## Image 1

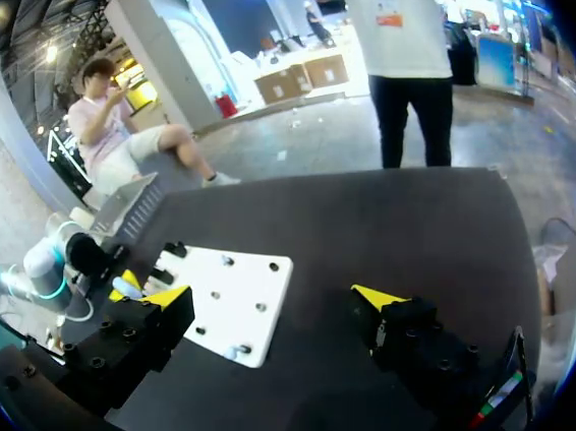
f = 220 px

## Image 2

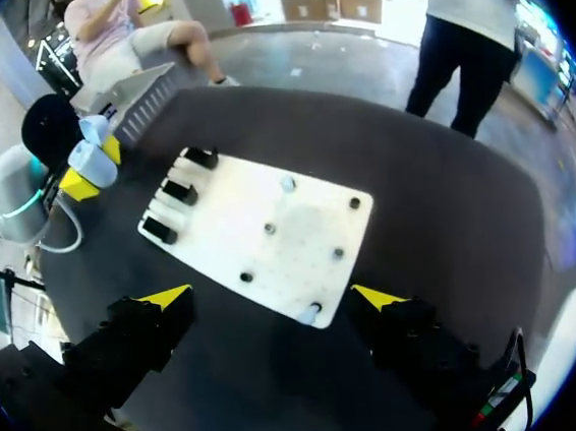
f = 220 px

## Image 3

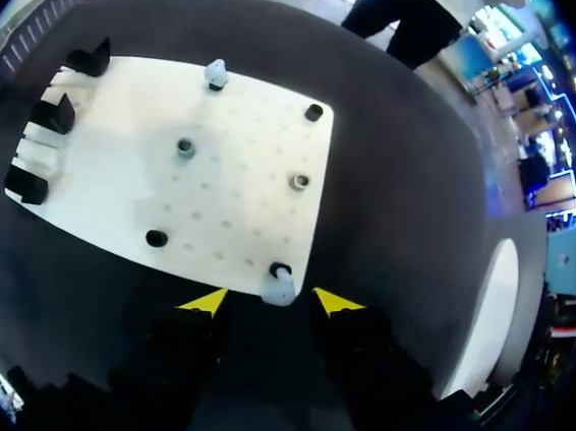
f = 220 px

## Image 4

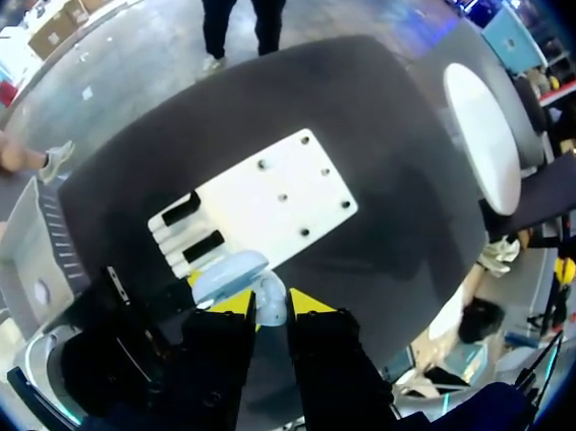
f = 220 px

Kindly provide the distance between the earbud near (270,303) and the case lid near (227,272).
0.03 m
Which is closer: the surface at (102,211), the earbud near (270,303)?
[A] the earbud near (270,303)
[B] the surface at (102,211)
[A]
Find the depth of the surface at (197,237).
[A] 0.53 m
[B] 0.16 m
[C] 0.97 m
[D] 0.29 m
[D]
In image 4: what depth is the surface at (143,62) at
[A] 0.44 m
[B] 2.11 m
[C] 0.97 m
[C]
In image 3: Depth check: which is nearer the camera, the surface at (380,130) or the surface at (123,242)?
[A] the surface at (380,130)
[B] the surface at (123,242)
[B]
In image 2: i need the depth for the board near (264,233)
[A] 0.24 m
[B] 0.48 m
[A]
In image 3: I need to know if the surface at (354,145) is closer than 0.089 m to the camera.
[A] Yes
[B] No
[B]
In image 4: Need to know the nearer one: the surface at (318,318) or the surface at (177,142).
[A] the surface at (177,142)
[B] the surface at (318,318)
[B]
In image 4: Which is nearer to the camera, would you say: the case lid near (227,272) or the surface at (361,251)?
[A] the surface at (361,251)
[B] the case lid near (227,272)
[B]
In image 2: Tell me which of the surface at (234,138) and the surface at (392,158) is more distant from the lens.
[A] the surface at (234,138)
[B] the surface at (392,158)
[A]
